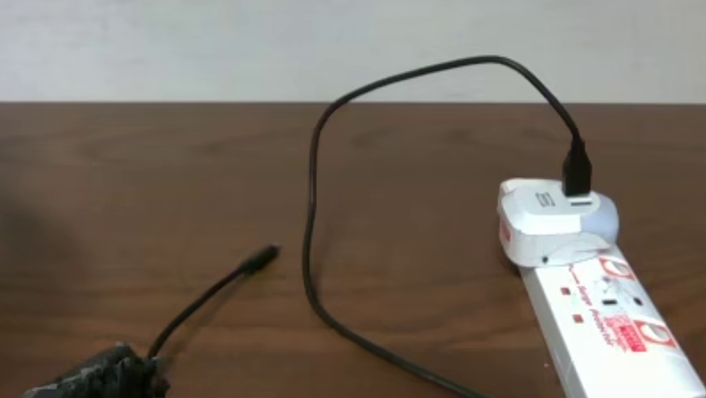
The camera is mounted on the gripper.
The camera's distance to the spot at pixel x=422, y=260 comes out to 38.4 cm.
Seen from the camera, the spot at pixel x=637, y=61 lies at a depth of 56.6 cm.
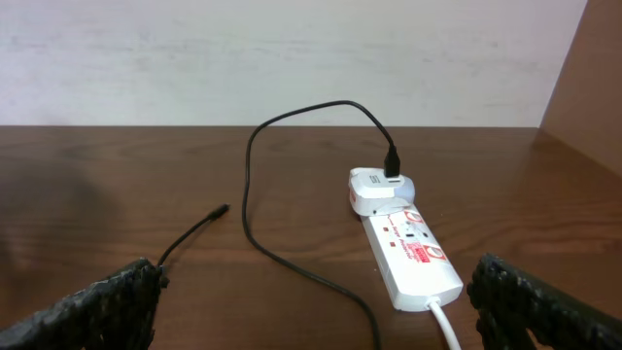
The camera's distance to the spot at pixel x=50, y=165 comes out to 48.3 cm.
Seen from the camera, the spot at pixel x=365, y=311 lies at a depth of 27.0 cm.
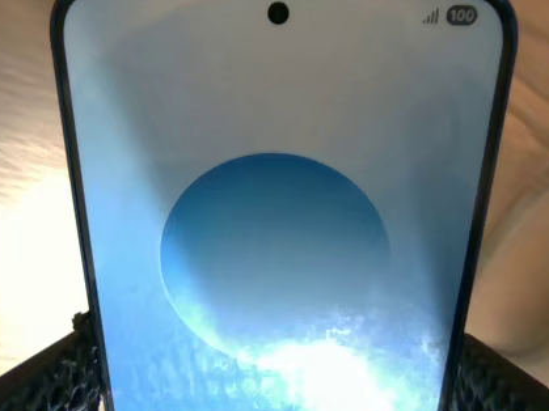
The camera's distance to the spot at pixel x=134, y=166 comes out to 7.2 cm.
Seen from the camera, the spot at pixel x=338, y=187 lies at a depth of 7.3 cm.
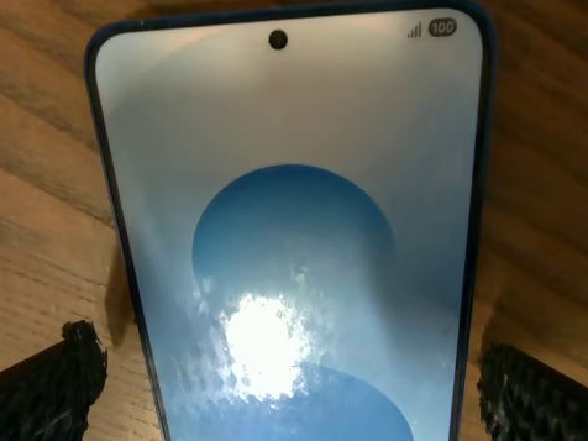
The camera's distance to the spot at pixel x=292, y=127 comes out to 8.1 cm.
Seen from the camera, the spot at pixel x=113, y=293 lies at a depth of 10.0 cm.
